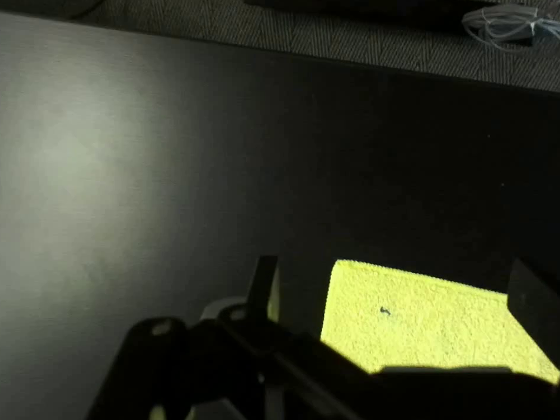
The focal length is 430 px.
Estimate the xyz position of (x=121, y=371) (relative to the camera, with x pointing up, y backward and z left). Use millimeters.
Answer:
(-34, -95, 34)

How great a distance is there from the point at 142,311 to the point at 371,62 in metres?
0.898

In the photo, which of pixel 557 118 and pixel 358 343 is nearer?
pixel 557 118

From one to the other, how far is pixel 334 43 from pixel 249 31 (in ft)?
0.718

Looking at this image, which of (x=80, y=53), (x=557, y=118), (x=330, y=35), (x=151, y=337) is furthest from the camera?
(x=330, y=35)

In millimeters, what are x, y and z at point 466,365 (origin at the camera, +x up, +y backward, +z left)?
(-127, -340, -152)

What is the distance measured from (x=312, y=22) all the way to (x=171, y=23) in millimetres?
362

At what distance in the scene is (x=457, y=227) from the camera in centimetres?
31.6

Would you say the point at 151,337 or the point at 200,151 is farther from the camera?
the point at 200,151

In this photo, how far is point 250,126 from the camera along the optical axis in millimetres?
326

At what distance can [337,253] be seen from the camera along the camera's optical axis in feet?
1.101

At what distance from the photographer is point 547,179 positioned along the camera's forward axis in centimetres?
30.0

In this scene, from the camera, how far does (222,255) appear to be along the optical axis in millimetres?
351

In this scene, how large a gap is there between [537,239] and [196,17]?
1039 millimetres

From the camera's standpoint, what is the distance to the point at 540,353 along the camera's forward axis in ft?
1.064

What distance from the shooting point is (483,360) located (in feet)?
1.091

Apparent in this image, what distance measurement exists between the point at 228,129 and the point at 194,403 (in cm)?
24.1

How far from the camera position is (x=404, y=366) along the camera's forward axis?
1.117 feet

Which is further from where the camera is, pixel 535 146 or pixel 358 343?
pixel 358 343

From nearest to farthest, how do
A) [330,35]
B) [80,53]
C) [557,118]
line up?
[557,118], [80,53], [330,35]

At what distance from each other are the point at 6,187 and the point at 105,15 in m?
0.948

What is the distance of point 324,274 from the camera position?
341 millimetres

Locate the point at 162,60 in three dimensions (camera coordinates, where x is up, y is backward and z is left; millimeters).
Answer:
(110, -328, 86)
